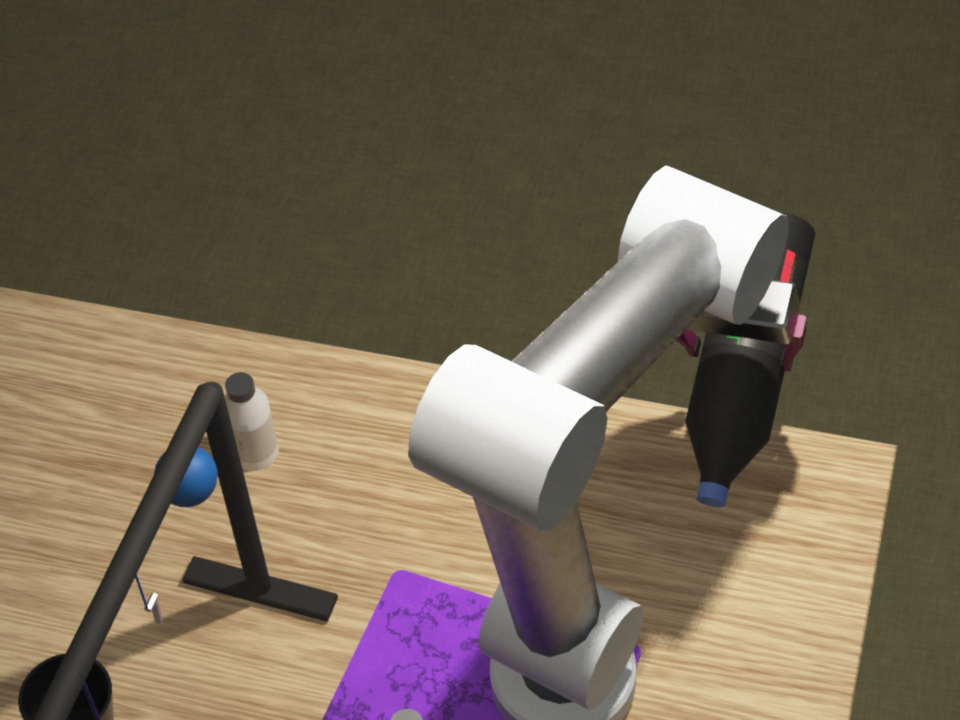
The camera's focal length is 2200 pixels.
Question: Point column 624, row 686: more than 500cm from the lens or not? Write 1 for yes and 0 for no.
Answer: 0

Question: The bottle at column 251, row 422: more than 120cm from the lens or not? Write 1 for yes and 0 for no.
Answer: 1

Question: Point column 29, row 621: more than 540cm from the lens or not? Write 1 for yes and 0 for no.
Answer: 0

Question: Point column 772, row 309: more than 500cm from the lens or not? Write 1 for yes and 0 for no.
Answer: 0

